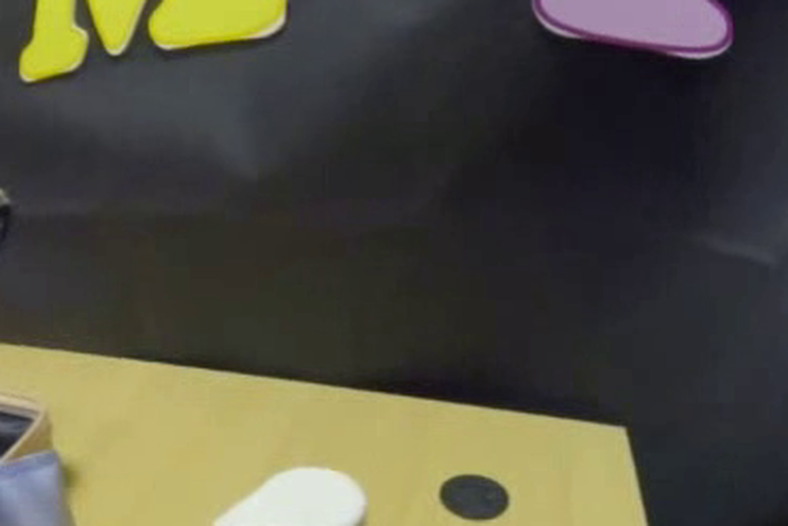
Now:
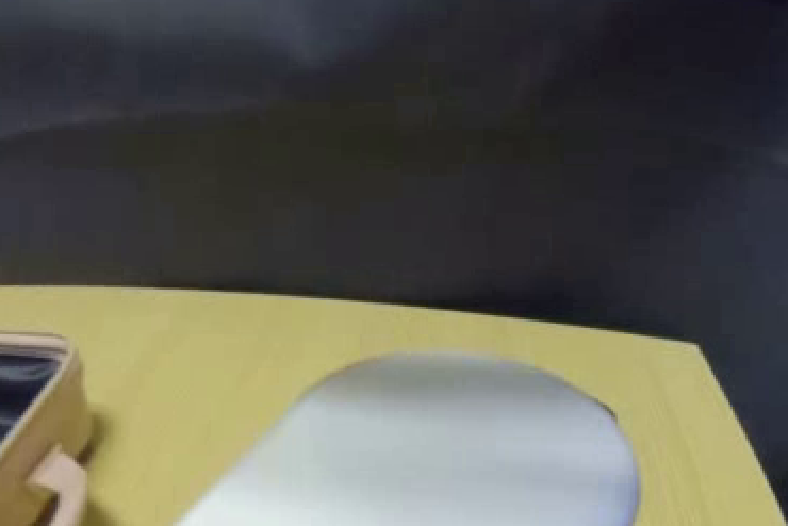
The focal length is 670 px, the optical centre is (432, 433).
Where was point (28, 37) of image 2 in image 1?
[32, 128]
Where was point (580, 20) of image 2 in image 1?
[483, 119]
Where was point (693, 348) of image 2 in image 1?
[619, 431]
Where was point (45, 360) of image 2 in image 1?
[22, 418]
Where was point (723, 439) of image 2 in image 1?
[613, 517]
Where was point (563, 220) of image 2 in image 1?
[481, 308]
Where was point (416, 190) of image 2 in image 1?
[348, 282]
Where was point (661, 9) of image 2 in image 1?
[560, 102]
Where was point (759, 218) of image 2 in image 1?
[674, 301]
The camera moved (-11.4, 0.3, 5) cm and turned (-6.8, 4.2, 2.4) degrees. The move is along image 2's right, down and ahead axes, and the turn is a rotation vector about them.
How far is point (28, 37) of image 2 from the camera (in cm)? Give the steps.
Same point in image 1: (32, 128)
Lens distortion: too large to triangulate
Estimated depth: about 42.6 cm
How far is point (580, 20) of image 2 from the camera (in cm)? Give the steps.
Same point in image 1: (483, 119)
Lens distortion: too large to triangulate
Estimated depth: about 39.5 cm
